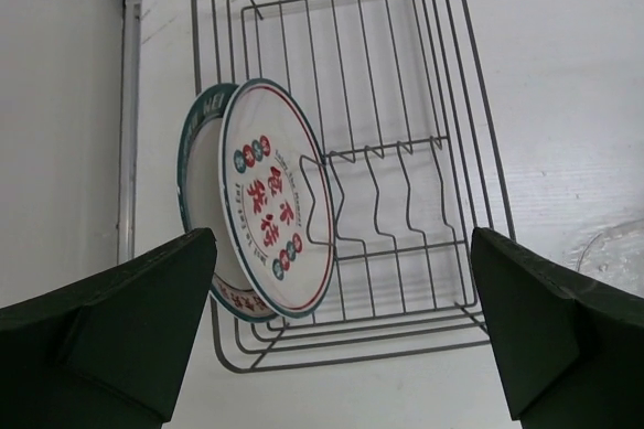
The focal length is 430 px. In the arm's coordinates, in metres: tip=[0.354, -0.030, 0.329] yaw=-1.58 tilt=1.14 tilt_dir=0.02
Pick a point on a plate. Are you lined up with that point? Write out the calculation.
Plate: at (278, 208)
Where the gripper would land if lowered straight down: (373, 279)
Error right in the picture ≈ -0.078 m
Error up in the picture ≈ 0.055 m
Picture right, in the arm's axes = (cos(yaw), sin(yaw)) = (cos(-1.58), sin(-1.58)) = (-0.009, -1.000)
Picture up, in the arm's axes = (-sin(yaw), cos(yaw)) = (1.000, -0.009)
Move = error right × picture right + error up × picture up = -0.078 × (-0.009, -1.000) + 0.055 × (1.000, -0.009) = (0.056, 0.078) m
Target = tip + move = (0.354, -0.030) + (0.056, 0.078) = (0.410, 0.048) m
Distance to move = √(0.056² + 0.078²) = 0.096 m
Lined up (within 0.02 m)? 0.096 ≥ 0.02, so no
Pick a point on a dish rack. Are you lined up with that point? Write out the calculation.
Dish rack: at (346, 12)
Where the gripper would land if lowered straight down: (373, 279)
Error right in the picture ≈ -0.026 m
Error up in the picture ≈ 0.304 m
Picture right, in the arm's axes = (cos(yaw), sin(yaw)) = (cos(-1.58), sin(-1.58)) = (-0.009, -1.000)
Picture up, in the arm's axes = (-sin(yaw), cos(yaw)) = (1.000, -0.009)
Move = error right × picture right + error up × picture up = -0.026 × (-0.009, -1.000) + 0.304 × (1.000, -0.009) = (0.304, 0.023) m
Target = tip + move = (0.354, -0.030) + (0.304, 0.023) = (0.658, -0.007) m
Distance to move = √(0.304² + 0.023²) = 0.305 m
Lined up (within 0.02 m)? 0.305 ≥ 0.02, so no
